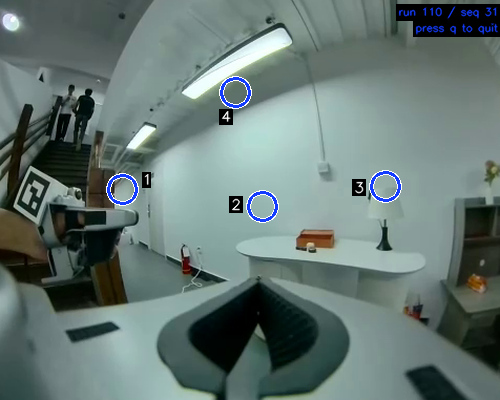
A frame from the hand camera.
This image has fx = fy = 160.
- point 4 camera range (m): 1.85
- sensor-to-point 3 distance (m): 0.94
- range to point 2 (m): 1.60
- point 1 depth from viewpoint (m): 4.45
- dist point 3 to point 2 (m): 1.11
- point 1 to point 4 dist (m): 4.87
